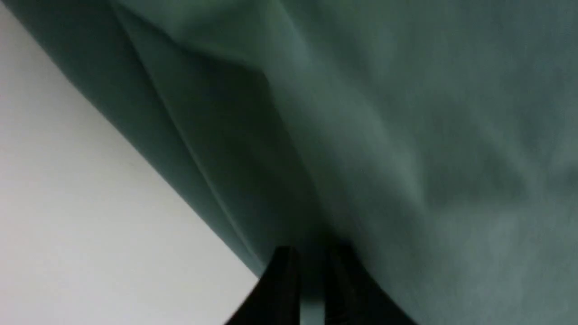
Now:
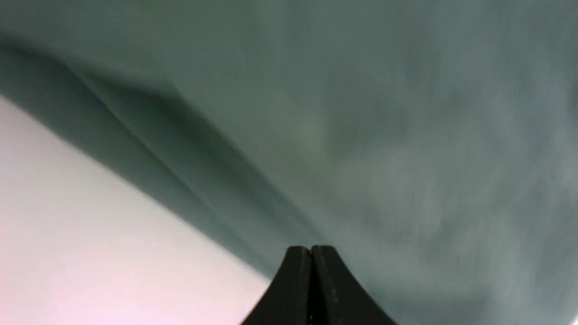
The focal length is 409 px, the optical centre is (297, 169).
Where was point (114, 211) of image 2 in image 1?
[135, 191]
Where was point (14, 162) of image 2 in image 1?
[3, 105]
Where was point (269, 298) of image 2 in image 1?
on the gripper
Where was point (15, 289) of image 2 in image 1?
out of view
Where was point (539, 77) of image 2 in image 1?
out of view
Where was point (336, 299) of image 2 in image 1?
on the gripper
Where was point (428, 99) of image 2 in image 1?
out of view
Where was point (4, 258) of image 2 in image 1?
out of view
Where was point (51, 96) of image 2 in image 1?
[76, 30]
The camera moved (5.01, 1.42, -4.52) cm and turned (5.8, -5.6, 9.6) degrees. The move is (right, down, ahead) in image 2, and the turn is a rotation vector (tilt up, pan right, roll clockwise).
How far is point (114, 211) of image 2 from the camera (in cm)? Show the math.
Match in image 1: (135, 191)
Lens distortion: small
Without the rotation = (135, 191) rotated by (-5.8, 5.6, -9.6) degrees = (187, 254)
Parallax in x = 187 - 114 = 73 px
Pixels from centre = 187 - 297 = -110 px
Depth = (focal length × move right - pixels from centre × move ahead) / parallax = (409 × 5.01 - (-110) × (-4.52)) / 73 = (2049.09 - 497.2) / 73 = 1551.89 / 73 = 21.3 cm
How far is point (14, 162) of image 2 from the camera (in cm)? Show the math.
Match in image 1: (3, 105)
Lens distortion: small
Without the rotation = (3, 105) rotated by (-5.8, 5.6, -9.6) degrees = (58, 193)
Parallax in x = 58 - 14 = 44 px
Pixels from centre = 58 - 297 = -239 px
Depth = (focal length × move right - pixels from centre × move ahead) / parallax = (409 × 5.01 - (-239) × (-4.52)) / 44 = (2049.09 - 1080.28) / 44 = 968.81 / 44 = 22.0 cm
